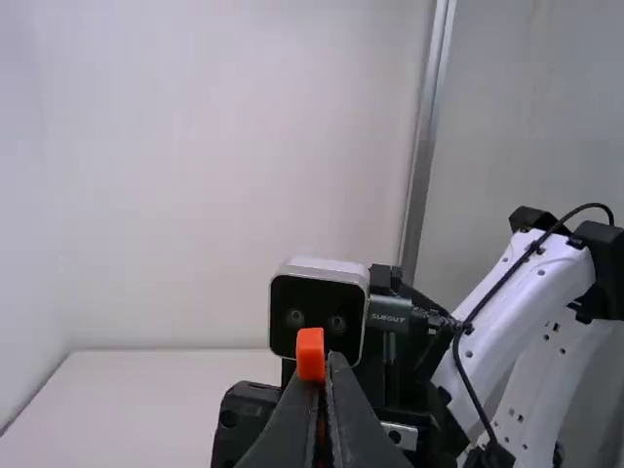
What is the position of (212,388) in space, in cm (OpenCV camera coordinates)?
(-22.8, 31.8, 79.9)

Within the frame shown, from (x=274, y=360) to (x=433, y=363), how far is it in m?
0.710

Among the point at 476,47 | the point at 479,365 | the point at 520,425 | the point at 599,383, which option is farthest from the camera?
the point at 599,383

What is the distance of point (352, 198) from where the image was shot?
0.908 meters

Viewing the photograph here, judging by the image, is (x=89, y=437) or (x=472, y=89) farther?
(x=472, y=89)

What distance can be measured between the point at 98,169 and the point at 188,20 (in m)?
0.359

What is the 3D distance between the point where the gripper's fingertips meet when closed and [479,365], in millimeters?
244

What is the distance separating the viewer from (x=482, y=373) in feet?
0.975

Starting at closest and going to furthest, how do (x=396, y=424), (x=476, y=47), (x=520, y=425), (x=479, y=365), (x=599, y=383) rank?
(x=396, y=424)
(x=479, y=365)
(x=520, y=425)
(x=476, y=47)
(x=599, y=383)

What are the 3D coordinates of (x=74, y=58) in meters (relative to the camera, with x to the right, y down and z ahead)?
(-0.486, -0.355, 0.744)

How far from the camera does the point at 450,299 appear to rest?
100.2 centimetres

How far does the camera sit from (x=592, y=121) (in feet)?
3.048

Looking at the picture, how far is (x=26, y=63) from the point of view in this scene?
72.2 cm

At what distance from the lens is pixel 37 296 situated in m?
0.773

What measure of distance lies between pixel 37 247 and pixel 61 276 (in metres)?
0.108

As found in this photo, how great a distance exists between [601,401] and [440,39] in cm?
111.1

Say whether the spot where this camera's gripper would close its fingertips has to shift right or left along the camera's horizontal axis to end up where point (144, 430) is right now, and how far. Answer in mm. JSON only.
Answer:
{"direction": "left", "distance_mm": 314}

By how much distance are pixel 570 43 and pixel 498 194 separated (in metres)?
0.376

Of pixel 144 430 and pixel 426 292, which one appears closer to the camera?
pixel 144 430

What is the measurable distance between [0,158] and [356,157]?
680mm

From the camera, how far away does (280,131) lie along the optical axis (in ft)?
2.762

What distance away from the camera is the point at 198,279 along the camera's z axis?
903 mm

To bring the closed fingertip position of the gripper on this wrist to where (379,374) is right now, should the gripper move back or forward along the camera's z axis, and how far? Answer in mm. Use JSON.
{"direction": "forward", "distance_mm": 139}

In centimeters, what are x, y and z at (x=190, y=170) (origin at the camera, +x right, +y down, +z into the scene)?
(-28.5, -14.9, 83.5)

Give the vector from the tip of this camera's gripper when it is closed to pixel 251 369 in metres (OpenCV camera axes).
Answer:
(-0.160, 0.268, 0.780)

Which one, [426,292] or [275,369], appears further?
[426,292]

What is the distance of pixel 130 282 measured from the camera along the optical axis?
88.1 cm
